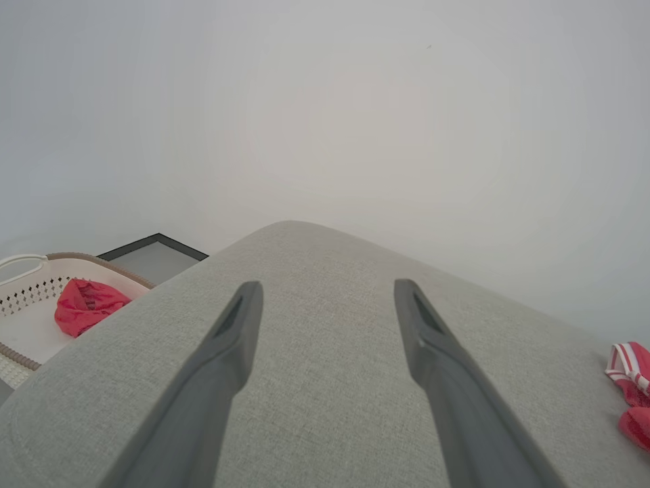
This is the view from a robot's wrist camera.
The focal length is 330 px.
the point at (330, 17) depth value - 70 centimeters
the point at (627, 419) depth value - 29 centimeters
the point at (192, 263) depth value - 104 centimeters
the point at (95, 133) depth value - 76 centimeters
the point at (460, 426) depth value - 6 centimeters
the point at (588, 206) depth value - 65 centimeters
